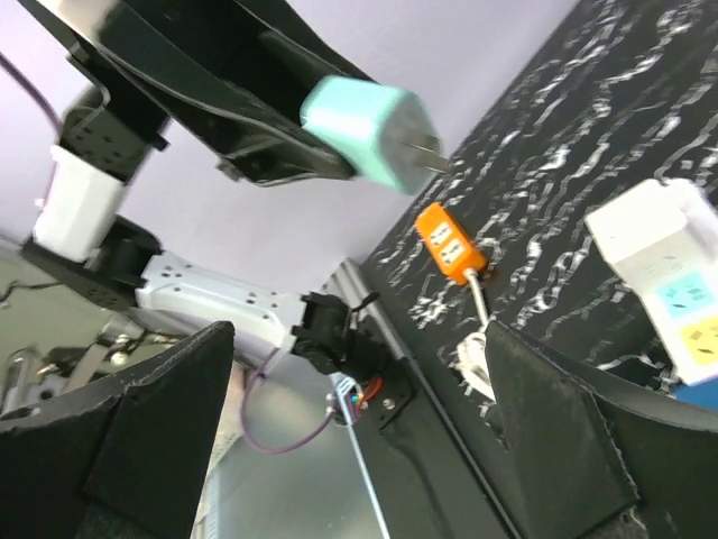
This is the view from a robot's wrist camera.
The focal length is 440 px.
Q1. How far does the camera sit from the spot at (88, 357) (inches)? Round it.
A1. The depth is 32 inches.

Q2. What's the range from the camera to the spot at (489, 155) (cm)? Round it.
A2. Somewhere near 70 centimeters.

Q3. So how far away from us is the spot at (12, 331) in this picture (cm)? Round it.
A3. Close to 86 centimeters.

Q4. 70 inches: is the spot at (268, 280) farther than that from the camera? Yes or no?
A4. No.

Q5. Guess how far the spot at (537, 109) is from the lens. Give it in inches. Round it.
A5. 26 inches.

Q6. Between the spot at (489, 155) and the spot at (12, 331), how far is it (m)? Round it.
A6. Straight line: 0.96 meters.

